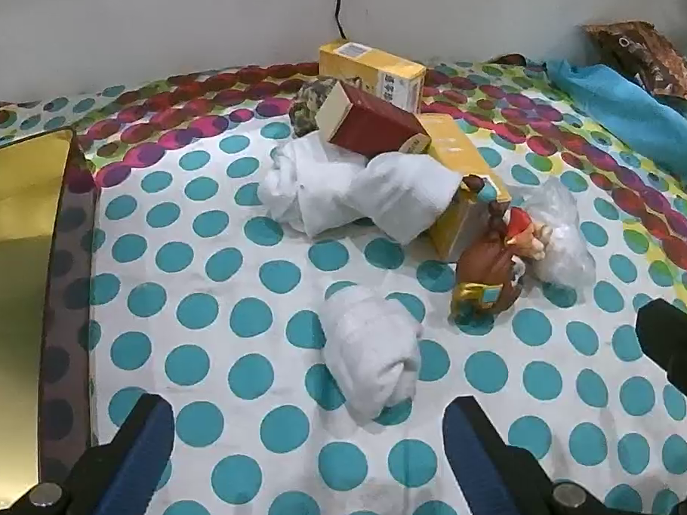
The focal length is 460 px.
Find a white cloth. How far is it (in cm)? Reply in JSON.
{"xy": [371, 353], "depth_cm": 19.4}
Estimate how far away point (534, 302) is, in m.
0.26
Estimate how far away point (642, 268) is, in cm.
27.2
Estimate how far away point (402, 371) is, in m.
0.20
